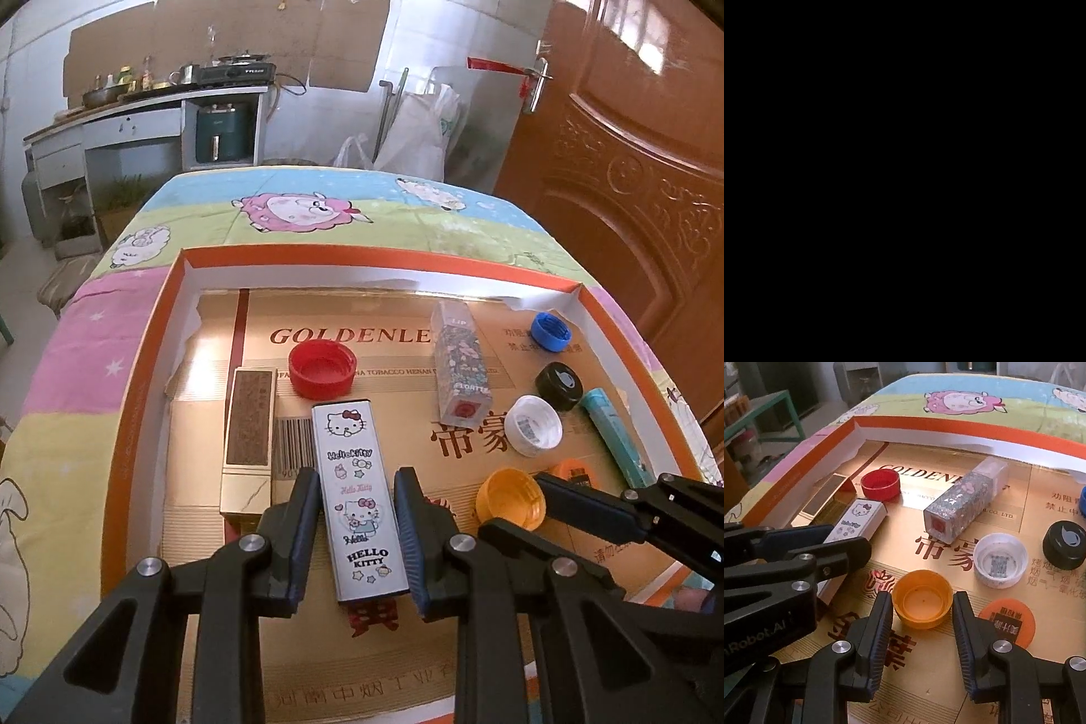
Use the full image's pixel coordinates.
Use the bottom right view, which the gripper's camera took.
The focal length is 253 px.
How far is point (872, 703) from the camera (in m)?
0.102
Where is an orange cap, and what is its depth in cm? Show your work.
Position in the image: (923, 599)
Opposite edges: (916, 570), (930, 628)
Size in the image = sqrt((930 - 916)**2 + (628 - 570)**2) = 60 px
Actual size ~ 3.0 cm
Depth = focal length * actual size / size in the image = 253 * 3.0 / 60 = 12.7 cm
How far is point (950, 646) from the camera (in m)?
0.117
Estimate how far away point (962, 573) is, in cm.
14.1
